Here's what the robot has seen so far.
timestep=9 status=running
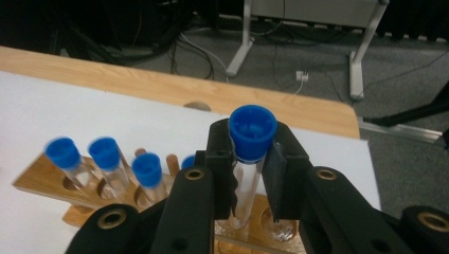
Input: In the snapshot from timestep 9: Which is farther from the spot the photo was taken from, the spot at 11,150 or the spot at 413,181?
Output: The spot at 413,181.
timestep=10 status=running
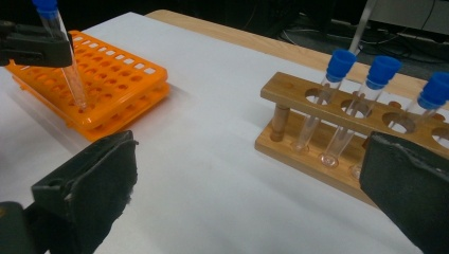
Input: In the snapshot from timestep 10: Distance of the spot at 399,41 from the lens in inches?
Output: Approximately 64.9 inches.
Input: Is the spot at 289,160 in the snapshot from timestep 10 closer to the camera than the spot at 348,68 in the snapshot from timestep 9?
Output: Yes.
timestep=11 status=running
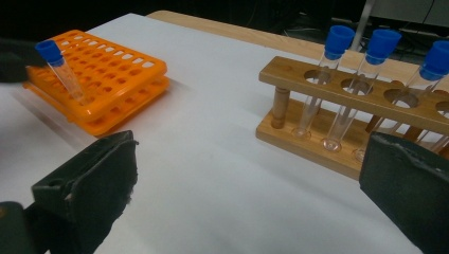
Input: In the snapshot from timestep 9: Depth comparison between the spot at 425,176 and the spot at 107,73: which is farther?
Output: The spot at 425,176.
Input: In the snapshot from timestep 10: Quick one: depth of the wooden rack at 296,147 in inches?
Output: Approximately 9.4 inches.
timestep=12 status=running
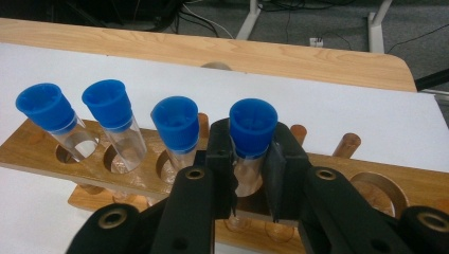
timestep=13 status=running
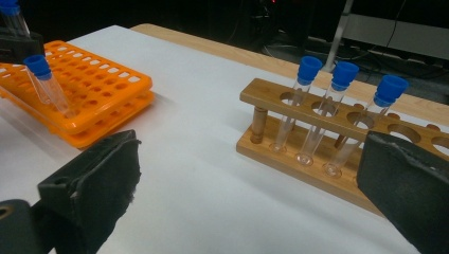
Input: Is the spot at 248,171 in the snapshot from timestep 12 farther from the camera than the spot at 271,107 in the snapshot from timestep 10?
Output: No.
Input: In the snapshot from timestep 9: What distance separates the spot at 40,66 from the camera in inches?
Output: Approximately 18.5 inches.
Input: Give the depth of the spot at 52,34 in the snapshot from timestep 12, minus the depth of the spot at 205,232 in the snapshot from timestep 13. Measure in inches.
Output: 8.2 inches.
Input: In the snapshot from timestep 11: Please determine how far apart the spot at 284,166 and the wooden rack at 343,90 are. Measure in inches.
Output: Approximately 3.7 inches.
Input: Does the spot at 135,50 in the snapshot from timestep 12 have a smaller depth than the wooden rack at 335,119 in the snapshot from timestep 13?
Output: No.
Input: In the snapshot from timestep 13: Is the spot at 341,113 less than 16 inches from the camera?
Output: Yes.
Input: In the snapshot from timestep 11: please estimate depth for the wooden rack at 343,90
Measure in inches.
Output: Approximately 6.8 inches.
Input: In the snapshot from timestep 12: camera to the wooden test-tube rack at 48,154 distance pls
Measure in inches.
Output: Approximately 4.9 inches.
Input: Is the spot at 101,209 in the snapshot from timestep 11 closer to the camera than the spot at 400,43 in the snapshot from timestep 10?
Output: Yes.
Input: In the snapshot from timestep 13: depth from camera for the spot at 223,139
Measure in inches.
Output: Approximately 11.5 inches.
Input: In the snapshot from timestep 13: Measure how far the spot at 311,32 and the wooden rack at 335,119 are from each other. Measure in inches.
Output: Approximately 83.9 inches.
